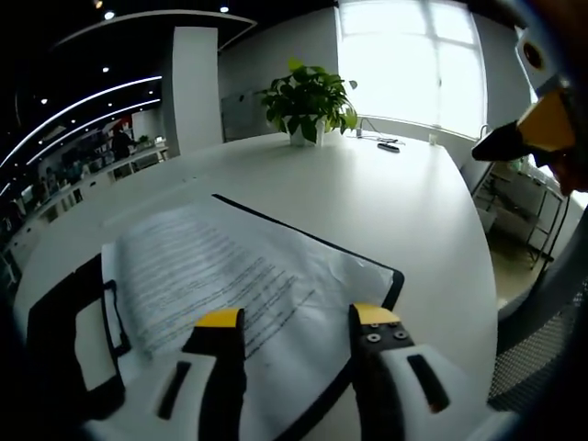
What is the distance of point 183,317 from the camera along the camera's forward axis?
0.11 metres

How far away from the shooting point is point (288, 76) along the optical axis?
0.57m

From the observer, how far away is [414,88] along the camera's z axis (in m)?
1.41

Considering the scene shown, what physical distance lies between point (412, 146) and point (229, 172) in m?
0.98

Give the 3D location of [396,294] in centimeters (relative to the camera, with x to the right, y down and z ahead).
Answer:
(8.2, 6.1, 13.5)

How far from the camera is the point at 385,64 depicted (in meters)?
1.45

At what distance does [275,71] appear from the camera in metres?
2.28

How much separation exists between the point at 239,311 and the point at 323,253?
90 mm

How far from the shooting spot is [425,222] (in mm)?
227

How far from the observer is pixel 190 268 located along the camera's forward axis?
15.4 cm

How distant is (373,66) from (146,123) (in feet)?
20.90

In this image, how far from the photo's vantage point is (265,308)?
0.398 ft

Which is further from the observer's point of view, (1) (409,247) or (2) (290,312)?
(1) (409,247)

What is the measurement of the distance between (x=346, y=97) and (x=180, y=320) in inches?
31.77

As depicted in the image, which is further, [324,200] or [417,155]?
[417,155]

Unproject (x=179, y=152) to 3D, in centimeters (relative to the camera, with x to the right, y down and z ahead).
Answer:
(-159.3, -92.9, 217.3)

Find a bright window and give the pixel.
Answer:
(413, 55)

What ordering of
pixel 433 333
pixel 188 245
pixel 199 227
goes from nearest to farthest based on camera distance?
pixel 433 333 < pixel 188 245 < pixel 199 227
